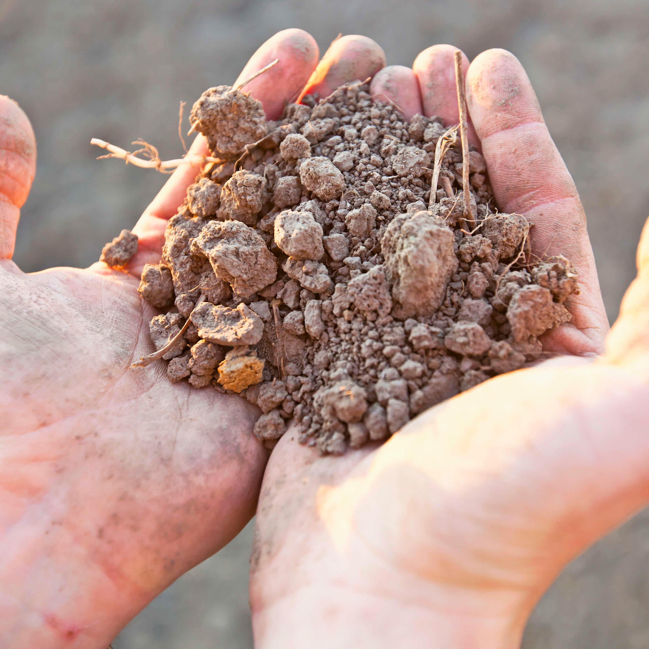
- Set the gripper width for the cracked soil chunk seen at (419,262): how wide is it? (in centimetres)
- approximately 1.8 cm
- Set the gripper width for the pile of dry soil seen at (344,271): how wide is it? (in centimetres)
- approximately 11.0 cm
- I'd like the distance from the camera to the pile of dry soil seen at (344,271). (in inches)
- approximately 7.5 in
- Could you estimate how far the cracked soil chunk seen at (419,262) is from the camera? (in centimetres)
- approximately 17.4 cm
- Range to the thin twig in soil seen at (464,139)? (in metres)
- approximately 0.194 m
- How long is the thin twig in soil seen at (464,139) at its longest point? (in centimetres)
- approximately 4.8 cm
